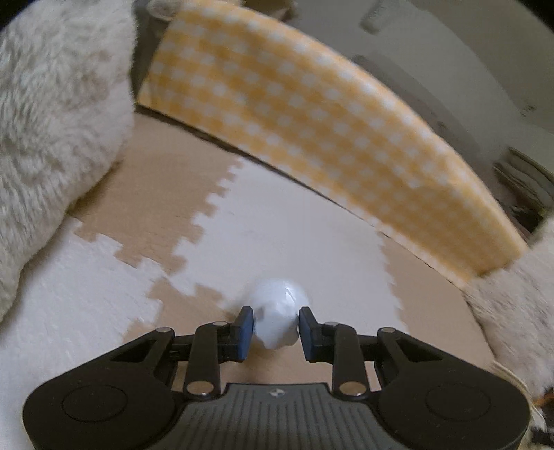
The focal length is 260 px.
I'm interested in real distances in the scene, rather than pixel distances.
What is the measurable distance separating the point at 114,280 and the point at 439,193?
0.489 m

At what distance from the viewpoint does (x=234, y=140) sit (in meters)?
0.401

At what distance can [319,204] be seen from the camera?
0.430 metres

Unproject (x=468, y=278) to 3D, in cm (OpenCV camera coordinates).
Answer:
(49.6, 6.7, 53.0)

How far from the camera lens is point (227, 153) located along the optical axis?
40.2 cm

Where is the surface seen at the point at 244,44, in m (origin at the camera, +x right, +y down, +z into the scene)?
(-0.047, -0.311, 0.293)

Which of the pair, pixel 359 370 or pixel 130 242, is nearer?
pixel 359 370

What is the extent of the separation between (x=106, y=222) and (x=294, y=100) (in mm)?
310

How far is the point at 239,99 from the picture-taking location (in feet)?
1.168

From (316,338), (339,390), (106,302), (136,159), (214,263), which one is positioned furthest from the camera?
(136,159)

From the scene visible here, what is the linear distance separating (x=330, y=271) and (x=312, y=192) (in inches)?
7.30

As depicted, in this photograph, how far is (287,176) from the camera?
448mm

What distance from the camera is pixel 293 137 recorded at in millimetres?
390

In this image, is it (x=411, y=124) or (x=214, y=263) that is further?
(x=411, y=124)

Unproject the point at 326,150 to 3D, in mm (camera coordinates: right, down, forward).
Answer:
(82, -166, 394)

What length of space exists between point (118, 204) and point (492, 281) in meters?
0.744

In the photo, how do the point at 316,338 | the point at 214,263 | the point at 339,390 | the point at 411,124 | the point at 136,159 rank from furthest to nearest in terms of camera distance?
the point at 411,124, the point at 136,159, the point at 214,263, the point at 316,338, the point at 339,390

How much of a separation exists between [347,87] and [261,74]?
130 mm

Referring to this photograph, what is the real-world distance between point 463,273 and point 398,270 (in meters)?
0.282

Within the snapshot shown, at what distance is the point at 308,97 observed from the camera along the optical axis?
13.27 inches

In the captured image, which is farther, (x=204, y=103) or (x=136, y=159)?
(x=204, y=103)

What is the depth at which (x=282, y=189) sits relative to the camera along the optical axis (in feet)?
1.315

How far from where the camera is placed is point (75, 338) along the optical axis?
0.413ft
